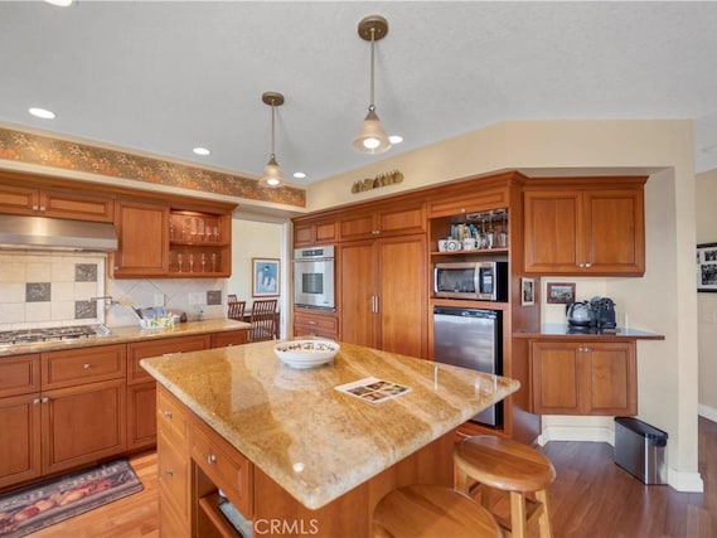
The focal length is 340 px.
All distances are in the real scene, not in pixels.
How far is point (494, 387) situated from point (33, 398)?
2865mm

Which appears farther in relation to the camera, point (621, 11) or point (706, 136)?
point (706, 136)

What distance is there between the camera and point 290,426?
3.43 ft

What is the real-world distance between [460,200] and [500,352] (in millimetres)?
1272

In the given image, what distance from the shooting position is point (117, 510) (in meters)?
2.03

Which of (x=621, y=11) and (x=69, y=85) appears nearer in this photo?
(x=621, y=11)

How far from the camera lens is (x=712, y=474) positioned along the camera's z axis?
263 centimetres

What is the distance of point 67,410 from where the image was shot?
2325 mm

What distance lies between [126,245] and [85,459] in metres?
1.65

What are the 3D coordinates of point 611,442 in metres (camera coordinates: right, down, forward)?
(2.18, 1.50, 3.05)

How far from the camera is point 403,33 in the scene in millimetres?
1613

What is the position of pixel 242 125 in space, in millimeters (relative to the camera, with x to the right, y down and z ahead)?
(-880, -1085, 2548)

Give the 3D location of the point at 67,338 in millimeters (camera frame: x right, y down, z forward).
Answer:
(-2169, 516, 2451)

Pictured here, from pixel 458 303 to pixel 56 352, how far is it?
9.93ft

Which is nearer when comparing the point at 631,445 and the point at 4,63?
the point at 4,63

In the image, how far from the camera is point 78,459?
2.35 metres

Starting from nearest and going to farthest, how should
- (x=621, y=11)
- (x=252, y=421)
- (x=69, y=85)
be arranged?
(x=252, y=421)
(x=621, y=11)
(x=69, y=85)

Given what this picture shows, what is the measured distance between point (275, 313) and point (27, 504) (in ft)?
15.3

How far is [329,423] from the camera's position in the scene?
3.51 ft

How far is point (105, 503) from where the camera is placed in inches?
82.4

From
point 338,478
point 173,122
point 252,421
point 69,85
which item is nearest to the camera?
point 338,478

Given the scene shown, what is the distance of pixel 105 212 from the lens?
277cm

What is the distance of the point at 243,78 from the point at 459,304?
7.51 ft
